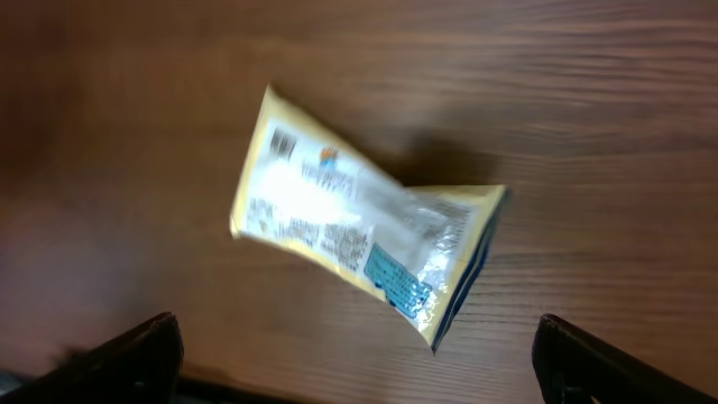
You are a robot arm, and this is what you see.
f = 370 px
the packet left or right of hand: Left.
the barcode at (x=283, y=140) left or right of hand: Left.
forward fingertip travel left to the packet: 0.169 m.
the barcode at (x=283, y=140) ahead of fingertips along the approach axis: 0.205 m.
